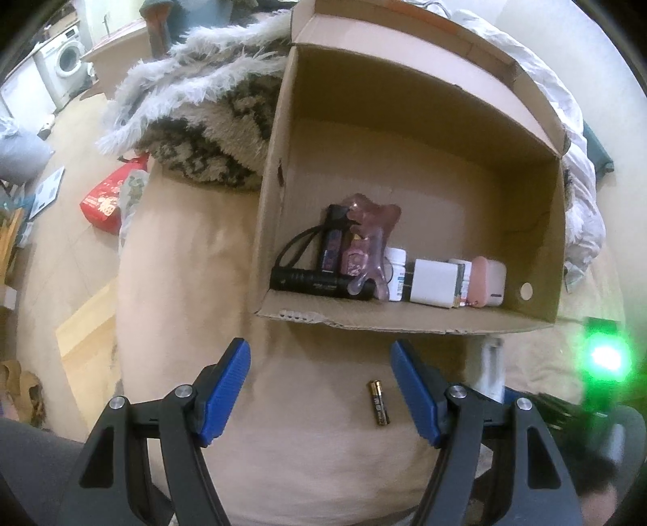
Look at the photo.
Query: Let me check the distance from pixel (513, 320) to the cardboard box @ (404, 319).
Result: ~13.1 cm
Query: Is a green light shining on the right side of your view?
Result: Yes, it's glowing green.
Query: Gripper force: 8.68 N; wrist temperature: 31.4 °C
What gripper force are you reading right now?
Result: 8.68 N
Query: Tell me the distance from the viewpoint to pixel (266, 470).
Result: ~16.1 cm
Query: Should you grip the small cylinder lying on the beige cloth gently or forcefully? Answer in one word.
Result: Gently
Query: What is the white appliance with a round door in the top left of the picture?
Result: It is a front-loading washing machine.
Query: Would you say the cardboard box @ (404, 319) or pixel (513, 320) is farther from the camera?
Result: Pixel (513, 320)
